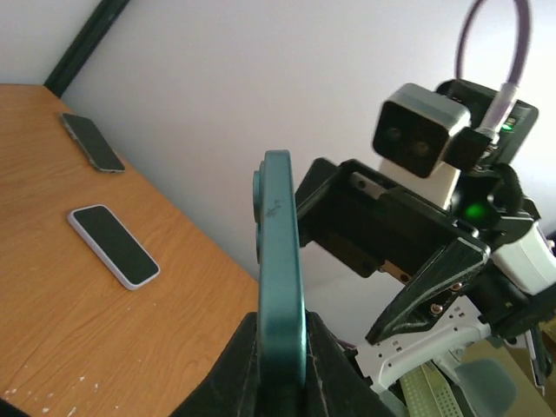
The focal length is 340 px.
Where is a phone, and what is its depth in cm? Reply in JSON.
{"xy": [102, 232], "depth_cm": 51.6}
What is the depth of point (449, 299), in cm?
19.8
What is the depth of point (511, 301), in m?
0.463
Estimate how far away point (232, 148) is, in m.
0.757
